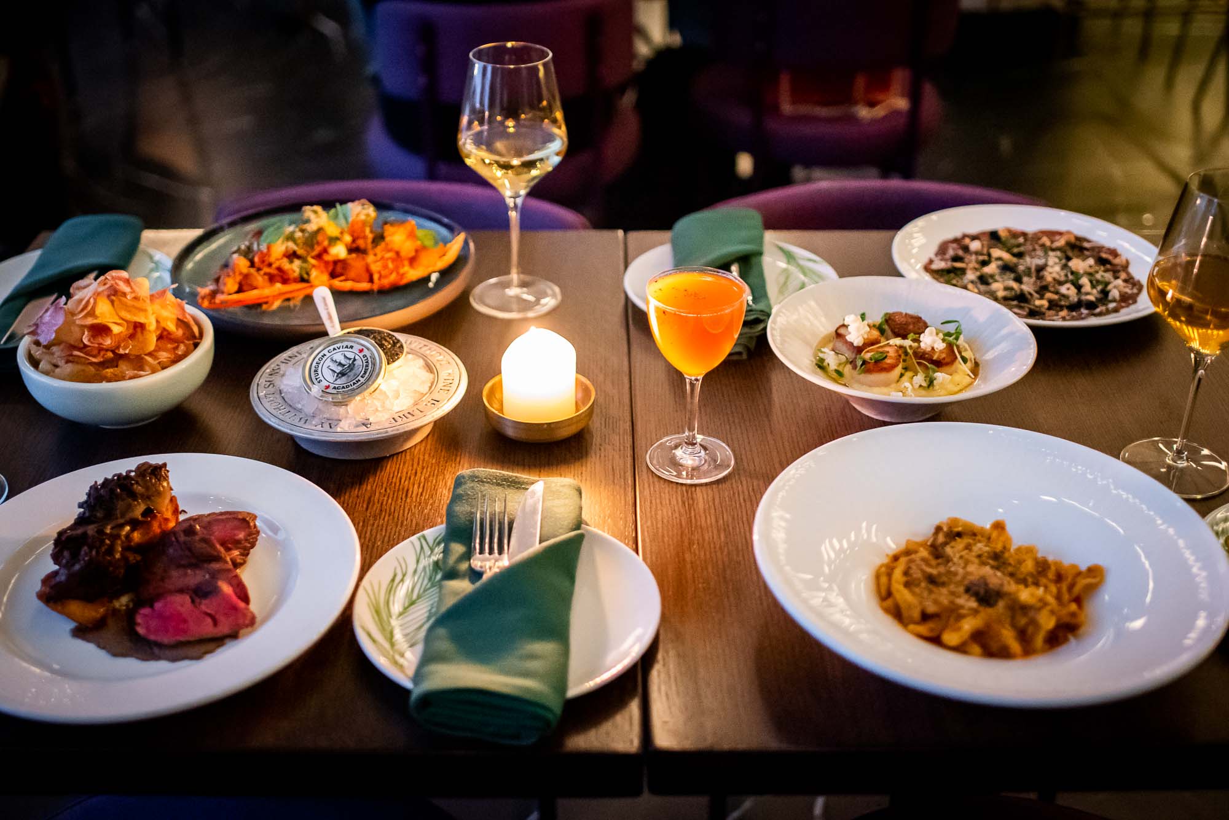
distance from camera to the second wine glass at 511,155: 1.29 meters
farther from viewpoint the surface at 254,478 vs the orange seafood dish at 327,258: the orange seafood dish at 327,258
distance camera to the white plate at 595,609: 0.96 meters
greater camera distance (the teal plate at 346,304, the surface at 1174,629): the teal plate at 346,304
